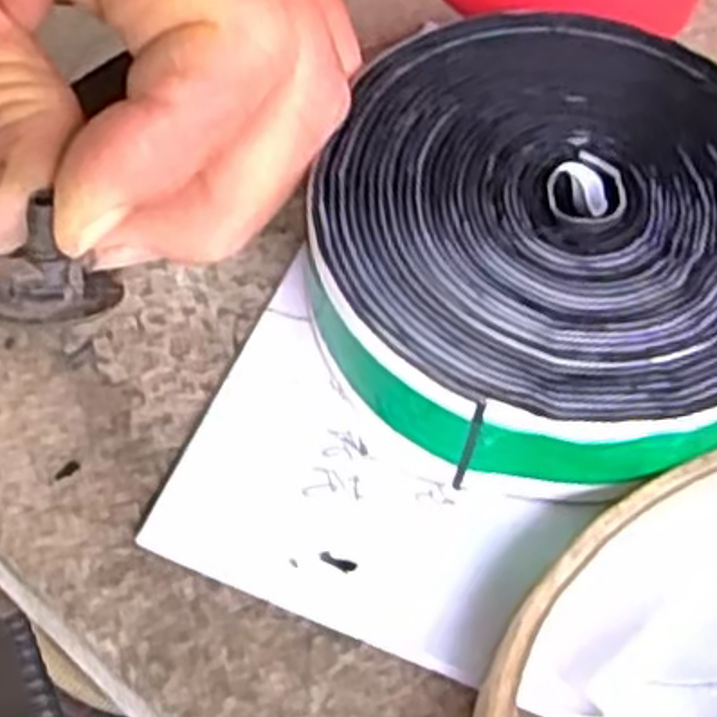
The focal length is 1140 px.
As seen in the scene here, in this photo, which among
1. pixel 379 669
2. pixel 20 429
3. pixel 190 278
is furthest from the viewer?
pixel 190 278

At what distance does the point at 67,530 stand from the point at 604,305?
0.101 m

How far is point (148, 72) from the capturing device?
7.59 inches

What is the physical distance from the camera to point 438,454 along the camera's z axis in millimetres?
202

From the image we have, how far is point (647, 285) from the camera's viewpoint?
205 mm

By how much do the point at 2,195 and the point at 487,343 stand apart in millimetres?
86

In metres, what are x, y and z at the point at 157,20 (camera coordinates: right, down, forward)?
(-0.032, -0.054, 0.191)

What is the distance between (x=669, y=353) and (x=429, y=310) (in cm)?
4.1

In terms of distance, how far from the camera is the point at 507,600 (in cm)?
19.3

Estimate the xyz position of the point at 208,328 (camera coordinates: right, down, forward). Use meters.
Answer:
(-0.029, -0.005, 0.223)

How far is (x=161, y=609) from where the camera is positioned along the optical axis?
0.619ft

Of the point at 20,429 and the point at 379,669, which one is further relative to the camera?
the point at 20,429

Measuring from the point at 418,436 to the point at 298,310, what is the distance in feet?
0.133

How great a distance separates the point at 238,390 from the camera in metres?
0.214

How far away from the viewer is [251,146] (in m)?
0.205

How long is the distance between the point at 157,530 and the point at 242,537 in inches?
0.58

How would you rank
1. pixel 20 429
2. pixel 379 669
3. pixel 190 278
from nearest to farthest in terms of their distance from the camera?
pixel 379 669
pixel 20 429
pixel 190 278

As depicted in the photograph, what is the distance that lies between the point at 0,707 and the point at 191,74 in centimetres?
106.9

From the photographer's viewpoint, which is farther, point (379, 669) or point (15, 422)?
point (15, 422)

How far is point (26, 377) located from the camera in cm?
21.3

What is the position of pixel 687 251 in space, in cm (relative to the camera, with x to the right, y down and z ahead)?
(5.9, -1.9, 21.2)

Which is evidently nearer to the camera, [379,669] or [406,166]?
[379,669]

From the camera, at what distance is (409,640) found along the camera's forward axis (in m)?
0.189
